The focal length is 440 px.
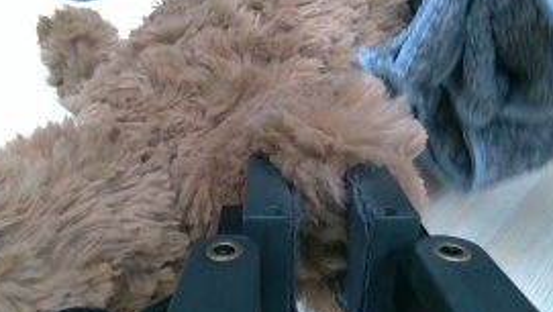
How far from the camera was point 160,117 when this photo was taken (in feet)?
0.468

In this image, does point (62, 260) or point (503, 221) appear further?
point (503, 221)

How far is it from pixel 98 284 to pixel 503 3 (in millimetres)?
183

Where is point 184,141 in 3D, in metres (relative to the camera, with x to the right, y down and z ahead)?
(-0.028, -0.004, 0.136)

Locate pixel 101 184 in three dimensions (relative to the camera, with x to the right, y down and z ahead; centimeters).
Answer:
(-4.6, 0.8, 11.6)

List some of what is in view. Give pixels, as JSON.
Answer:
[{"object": "teddy bear", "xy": [196, 70]}]

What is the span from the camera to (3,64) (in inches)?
11.12

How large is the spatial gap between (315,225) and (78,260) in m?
0.052

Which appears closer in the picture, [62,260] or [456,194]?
[62,260]

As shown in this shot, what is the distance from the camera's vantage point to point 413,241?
0.261 ft

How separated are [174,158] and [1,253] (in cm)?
5.1

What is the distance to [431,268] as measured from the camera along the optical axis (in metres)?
0.068

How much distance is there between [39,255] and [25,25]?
0.265m

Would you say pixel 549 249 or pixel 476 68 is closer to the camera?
pixel 476 68

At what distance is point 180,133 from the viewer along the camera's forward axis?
0.453 feet

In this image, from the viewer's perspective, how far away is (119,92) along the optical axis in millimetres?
149

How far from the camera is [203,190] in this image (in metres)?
0.119

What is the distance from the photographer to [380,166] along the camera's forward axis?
98 millimetres
